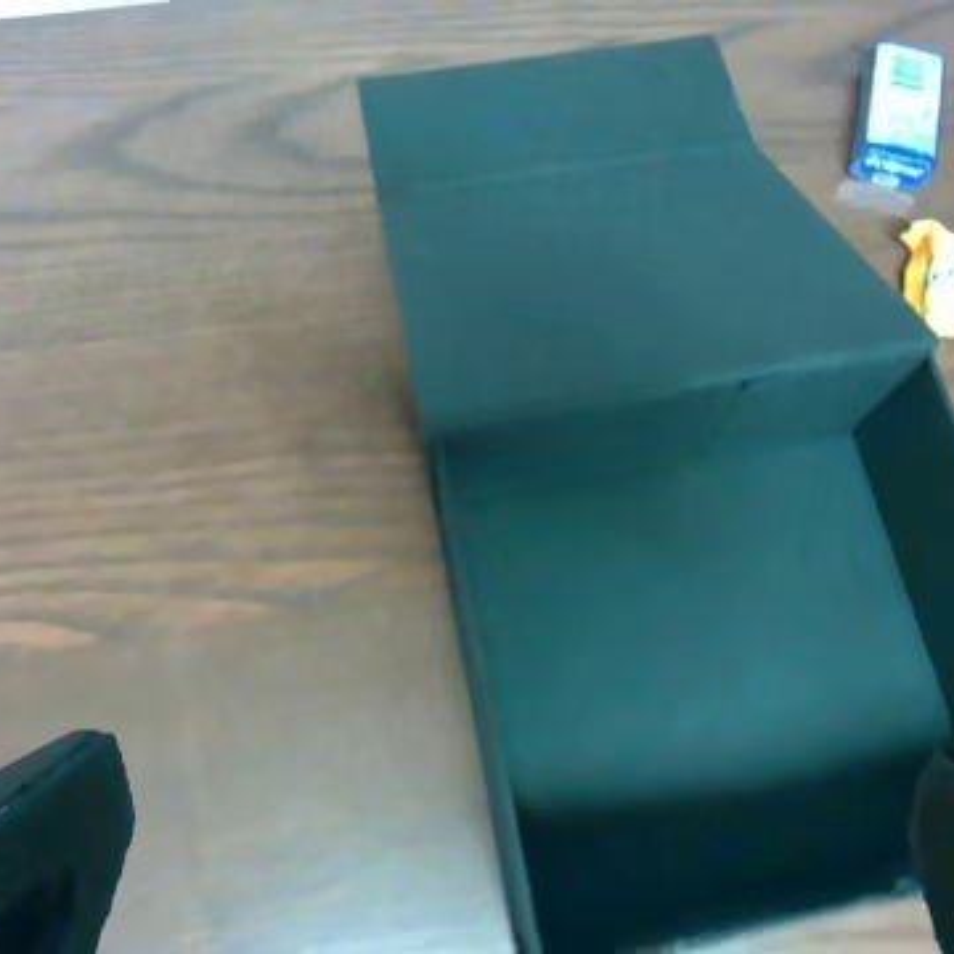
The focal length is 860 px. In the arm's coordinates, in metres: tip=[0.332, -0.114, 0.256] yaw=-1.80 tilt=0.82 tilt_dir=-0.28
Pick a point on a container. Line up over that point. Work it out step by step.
Container: at (692, 637)
Going straight down, the gripper lands at: (472, 800)
Error right in the image ≈ 0.092 m
Error up in the image ≈ 0.066 m
Image right, in the arm's axes = (cos(yaw), sin(yaw)) = (cos(-1.80), sin(-1.80)) = (-0.227, -0.974)
Image up, in the arm's axes = (-sin(yaw), cos(yaw)) = (0.974, -0.227)
Move = error right × image right + error up × image up = 0.092 × (-0.227, -0.974) + 0.066 × (0.974, -0.227) = (0.043, -0.105) m
New position = tip + move = (0.332, -0.114) + (0.043, -0.105) = (0.375, -0.219) m
Distance to move = √(0.043² + (-0.105)²) = 0.113 m
Lined up before moving (within 0.02 m)? 0.113 ≥ 0.02, so no
